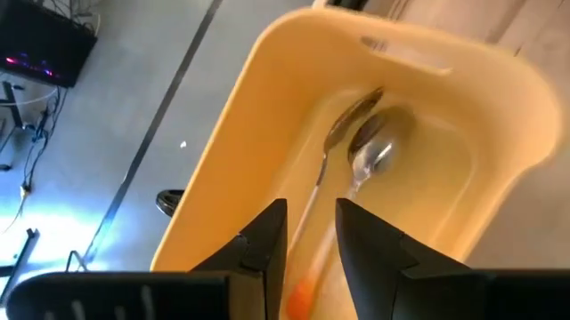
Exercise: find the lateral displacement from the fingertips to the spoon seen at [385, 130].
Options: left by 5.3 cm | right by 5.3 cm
right by 5.3 cm
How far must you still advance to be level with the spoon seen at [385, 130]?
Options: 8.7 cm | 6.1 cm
8.7 cm
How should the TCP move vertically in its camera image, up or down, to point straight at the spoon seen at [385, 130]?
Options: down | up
up
